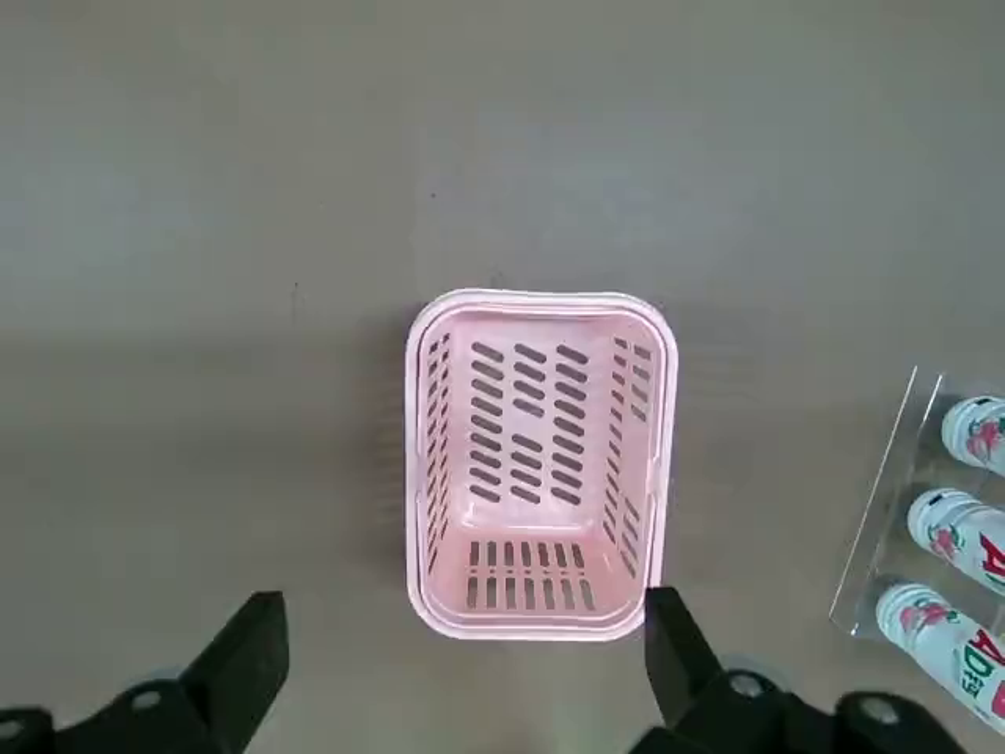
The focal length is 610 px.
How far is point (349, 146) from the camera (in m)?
0.559
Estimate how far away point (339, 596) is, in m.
0.641
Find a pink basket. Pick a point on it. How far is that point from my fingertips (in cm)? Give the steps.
Where the fingertips would meet: pixel (471, 592), depth: about 15.6 cm
Pink basket: pixel (539, 393), depth: about 60.3 cm
Ahead = object depth - fingertip depth = 60.3 - 15.6 = 44.7 cm
Right of the fingertips: about 4.3 cm
Down from the fingertips: about -4.1 cm
Straight-line distance = sqrt(ahead^2 + right^2 + down^2) = sqrt(44.7^2 + 4.3^2 + (-4.1)^2) = 45.1 cm
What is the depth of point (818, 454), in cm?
62.0
